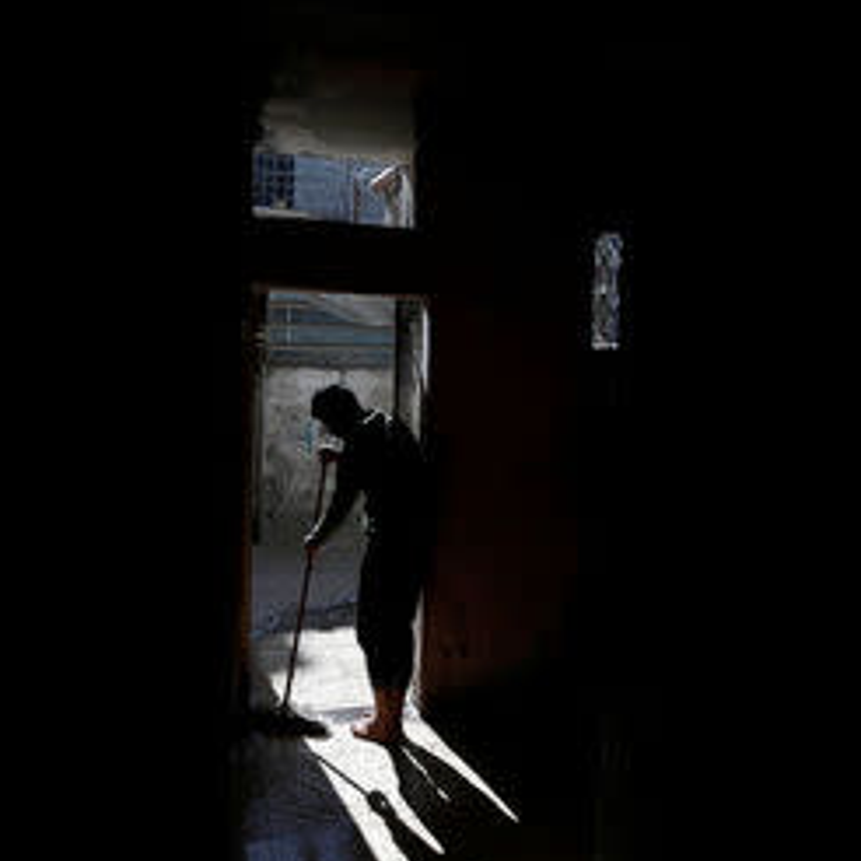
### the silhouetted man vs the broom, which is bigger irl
the silhouetted man

